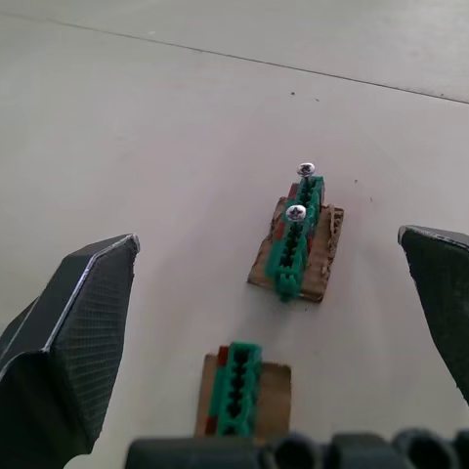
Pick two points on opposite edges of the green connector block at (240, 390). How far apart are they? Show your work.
Real size ≈ 1.2 cm
Endpoints: (213, 387), (258, 392)
Size in the image = √((258 − 213)² + (392 − 387)²) = 45 px
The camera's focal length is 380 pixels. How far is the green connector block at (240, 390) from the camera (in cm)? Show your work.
Depth = focal length × real size / size in the image = 380 × 1.2 / 45 = 10.1 cm
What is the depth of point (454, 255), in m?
0.078
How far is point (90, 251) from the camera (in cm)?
8.5
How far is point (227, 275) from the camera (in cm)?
13.3
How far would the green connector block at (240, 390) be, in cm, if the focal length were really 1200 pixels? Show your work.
Depth = focal length × real size / size in the image = 1200 × 1.2 / 45 = 32.0 cm
